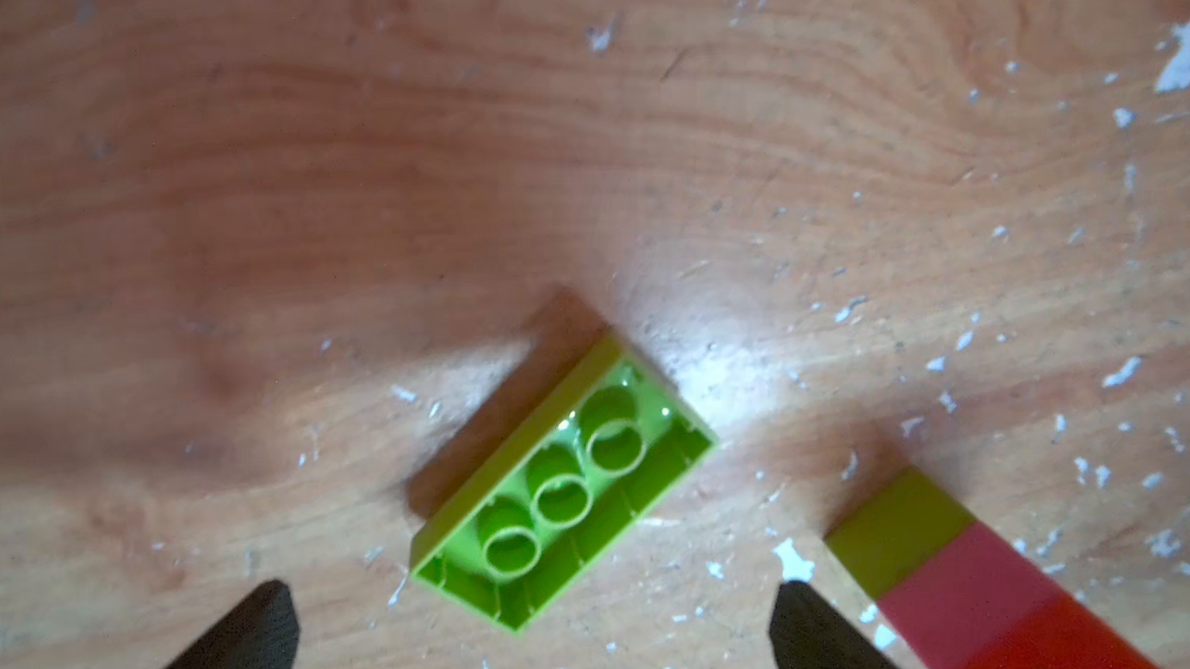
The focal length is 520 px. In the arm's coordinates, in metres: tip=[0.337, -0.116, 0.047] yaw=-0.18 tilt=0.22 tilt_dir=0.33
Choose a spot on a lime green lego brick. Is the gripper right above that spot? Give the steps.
Lime green lego brick: at (608, 441)
Going straight down, the gripper lands at: (515, 532)
Offset right in the picture: about 0.021 m
Offset up in the picture: about 0.017 m
Picture right, in the arm's axes = (cos(yaw), sin(yaw)) = (cos(-0.18), sin(-0.18)) = (0.984, -0.179)
Picture up, in the arm's axes = (-sin(yaw), cos(yaw)) = (0.179, 0.984)
Move = offset right * picture right + offset up * picture up = 0.021 * (0.984, -0.179) + 0.017 * (0.179, 0.984) = (0.024, 0.013) m
New position = tip + move = (0.337, -0.116) + (0.024, 0.013) = (0.361, -0.103) m
Distance to move = sqrt(0.024^2 + 0.013^2) = 0.027 m
Lined up (within 0.02 m)? 0.027 >= 0.02, so no
